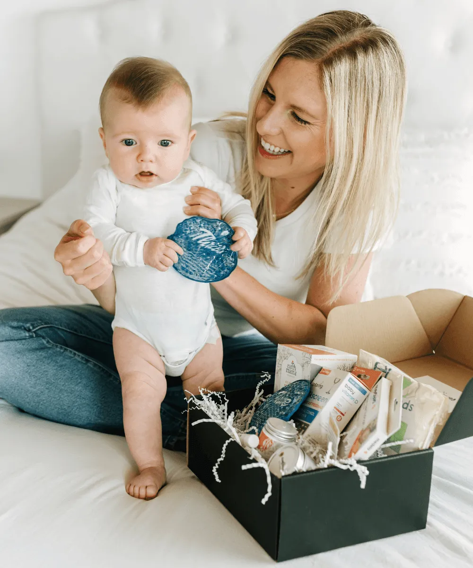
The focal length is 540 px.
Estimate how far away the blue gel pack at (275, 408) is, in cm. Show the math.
Endpoints: (252, 433), (306, 379)
True size ≈ 12.9 cm
Size in pixels = √((306 - 252)² + (433 - 379)²) = 76 px
Depth = focal length · true size / size in pixels = 540 · 12.9 / 76 = 91.7 cm
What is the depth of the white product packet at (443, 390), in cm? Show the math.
Endpoints: (415, 378), (450, 412)
True size ≈ 11.2 cm
Size in pixels = √((450 - 415)² + (412 - 378)²) = 49 px
Depth = focal length · true size / size in pixels = 540 · 11.2 / 49 = 123.4 cm
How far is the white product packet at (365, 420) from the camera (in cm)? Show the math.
Endpoints: (390, 382), (338, 458)
True size ≈ 13.8 cm
Size in pixels = √((390 - 338)² + (458 - 382)²) = 92 px
Depth = focal length · true size / size in pixels = 540 · 13.8 / 92 = 81.0 cm
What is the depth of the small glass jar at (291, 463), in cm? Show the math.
Endpoints: (269, 470), (312, 460)
True size ≈ 6.3 cm
Size in pixels = √((312 - 269)² + (470 - 460)²) = 44 px
Depth = focal length · true size / size in pixels = 540 · 6.3 / 44 = 77.3 cm
